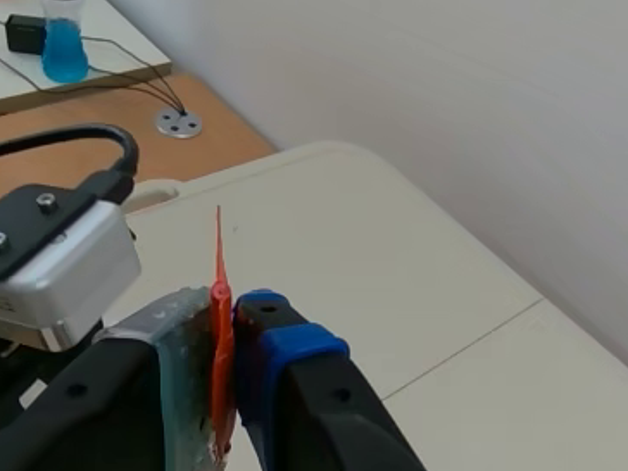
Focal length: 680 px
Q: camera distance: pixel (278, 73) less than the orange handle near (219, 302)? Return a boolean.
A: False
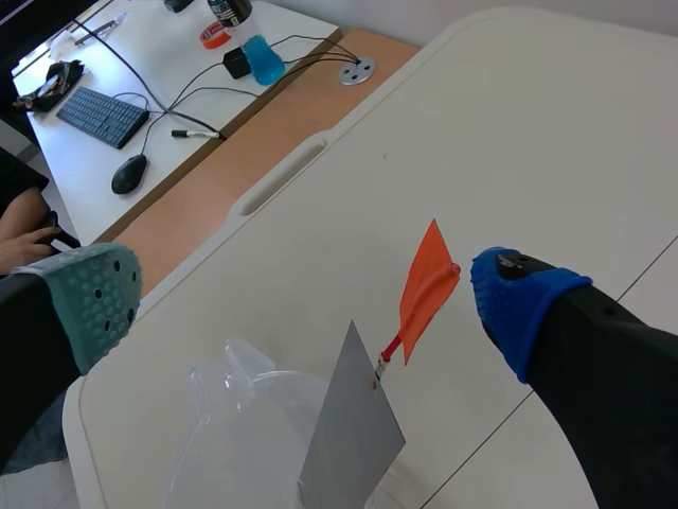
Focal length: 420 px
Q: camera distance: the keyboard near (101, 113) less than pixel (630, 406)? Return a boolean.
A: False
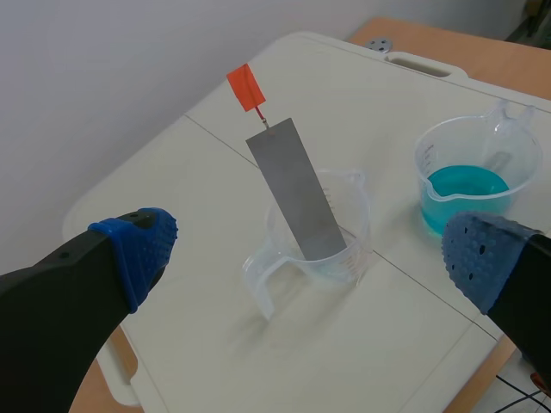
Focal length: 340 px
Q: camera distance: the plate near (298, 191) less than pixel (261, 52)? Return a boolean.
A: True
